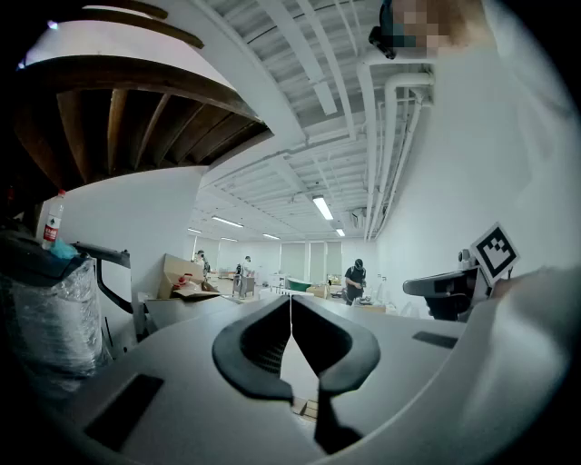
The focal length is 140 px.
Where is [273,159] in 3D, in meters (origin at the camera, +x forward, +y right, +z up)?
(1.517, -0.170, 0.843)

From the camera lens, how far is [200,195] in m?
2.902

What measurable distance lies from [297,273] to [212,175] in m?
4.905

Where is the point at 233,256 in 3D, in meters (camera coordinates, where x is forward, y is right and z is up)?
(5.588, -2.317, -1.118)

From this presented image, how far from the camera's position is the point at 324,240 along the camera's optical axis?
5523 mm

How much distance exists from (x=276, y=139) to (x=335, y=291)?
5687 millimetres

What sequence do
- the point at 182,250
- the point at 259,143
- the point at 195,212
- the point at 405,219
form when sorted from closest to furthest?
the point at 259,143 → the point at 182,250 → the point at 405,219 → the point at 195,212

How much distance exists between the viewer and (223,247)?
221.84 inches

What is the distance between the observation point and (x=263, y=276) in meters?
6.005

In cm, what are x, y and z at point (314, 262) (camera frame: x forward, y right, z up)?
(554.4, 109.7, -134.8)

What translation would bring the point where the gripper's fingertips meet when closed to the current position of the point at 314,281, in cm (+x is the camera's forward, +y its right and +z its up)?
(531.2, 108.5, -204.2)

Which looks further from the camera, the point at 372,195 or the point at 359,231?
the point at 359,231

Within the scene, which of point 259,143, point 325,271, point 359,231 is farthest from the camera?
point 325,271

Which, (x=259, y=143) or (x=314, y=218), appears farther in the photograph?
(x=314, y=218)

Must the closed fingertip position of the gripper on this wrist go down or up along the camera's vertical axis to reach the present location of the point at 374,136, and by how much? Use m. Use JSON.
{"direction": "up", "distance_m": 0.875}

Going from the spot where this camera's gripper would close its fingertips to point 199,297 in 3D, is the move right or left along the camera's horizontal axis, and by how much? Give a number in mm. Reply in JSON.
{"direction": "left", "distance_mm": 695}

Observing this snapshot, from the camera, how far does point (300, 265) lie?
568.3 cm

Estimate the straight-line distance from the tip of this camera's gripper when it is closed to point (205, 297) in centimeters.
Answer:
114.5

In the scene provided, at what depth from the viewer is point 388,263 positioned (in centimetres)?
290.7

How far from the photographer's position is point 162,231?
52.21 inches

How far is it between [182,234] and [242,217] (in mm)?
2792

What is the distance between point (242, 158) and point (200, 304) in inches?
62.07

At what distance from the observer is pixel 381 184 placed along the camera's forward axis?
5.448 feet

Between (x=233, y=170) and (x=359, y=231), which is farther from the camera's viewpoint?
(x=359, y=231)

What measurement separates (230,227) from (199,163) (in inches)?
132.68

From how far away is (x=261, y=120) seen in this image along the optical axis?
3.335ft

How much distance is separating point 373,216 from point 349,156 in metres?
1.822
